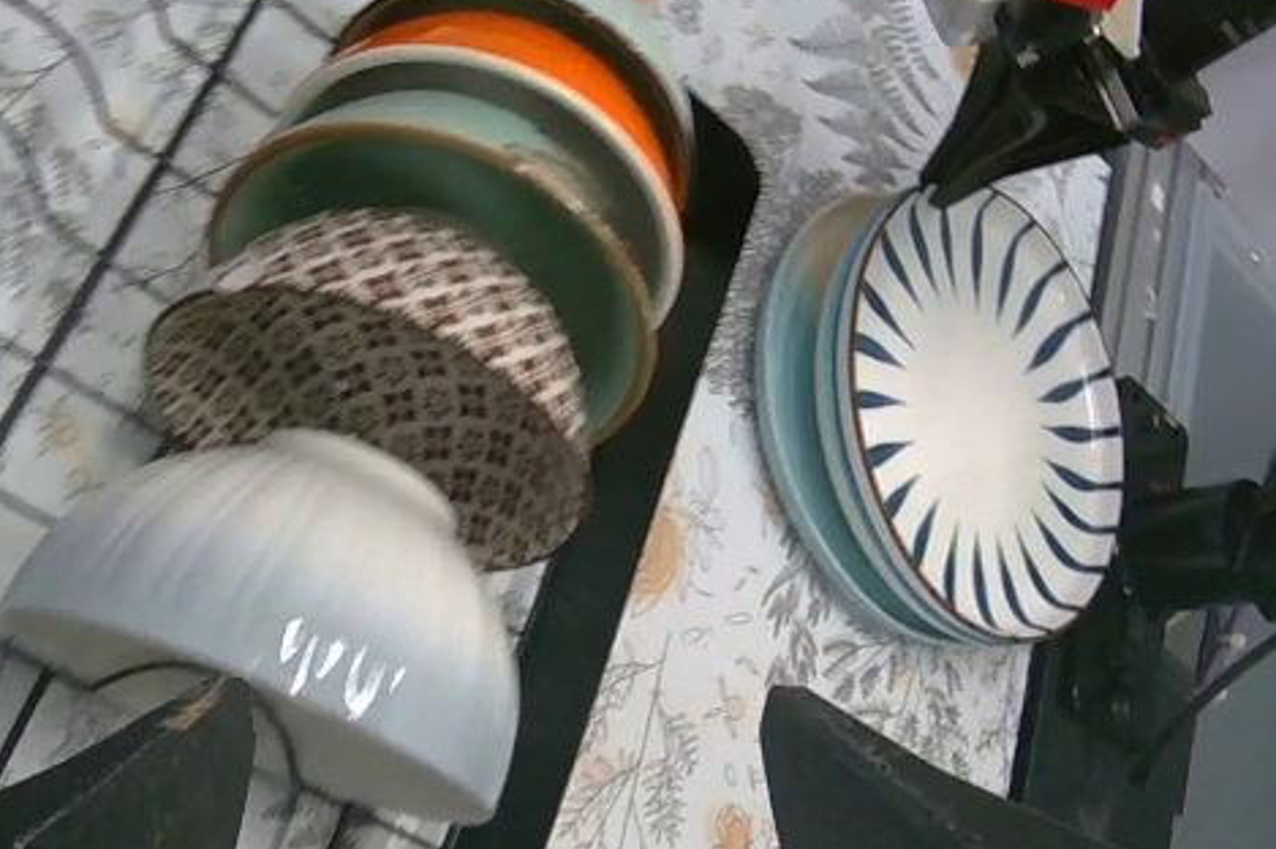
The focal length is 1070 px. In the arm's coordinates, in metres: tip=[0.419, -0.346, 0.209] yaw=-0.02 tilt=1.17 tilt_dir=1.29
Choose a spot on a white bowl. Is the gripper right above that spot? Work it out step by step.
White bowl: at (297, 567)
Going straight down, the gripper lands at: (343, 734)
Error right in the image ~ -0.010 m
Error up in the image ~ 0.031 m
Image right, in the arm's axes = (cos(yaw), sin(yaw)) = (cos(-0.02), sin(-0.02)) = (1.000, -0.020)
Image up, in the arm's axes = (-sin(yaw), cos(yaw)) = (0.020, 1.000)
Move = error right * image right + error up * image up = -0.010 * (1.000, -0.020) + 0.031 * (0.020, 1.000) = (-0.009, 0.031) m
Goal = tip + move = (0.419, -0.346) + (-0.009, 0.031) = (0.410, -0.315) m
Length of the move = sqrt((-0.009)**2 + 0.031**2) = 0.032 m
Lined up (within 0.02 m)? 0.032 >= 0.02, so no
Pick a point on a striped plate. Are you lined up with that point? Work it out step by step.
Striped plate: at (980, 417)
Going straight down, the gripper lands at: (343, 734)
Error right in the image ~ 0.353 m
Error up in the image ~ 0.167 m
Image right, in the arm's axes = (cos(yaw), sin(yaw)) = (cos(-0.02), sin(-0.02)) = (1.000, -0.020)
Image up, in the arm's axes = (-sin(yaw), cos(yaw)) = (0.020, 1.000)
Move = error right * image right + error up * image up = 0.353 * (1.000, -0.020) + 0.167 * (0.020, 1.000) = (0.356, 0.160) m
Goal = tip + move = (0.419, -0.346) + (0.356, 0.160) = (0.775, -0.186) m
Length of the move = sqrt(0.356**2 + 0.160**2) = 0.390 m
Lined up (within 0.02 m)? 0.390 >= 0.02, so no
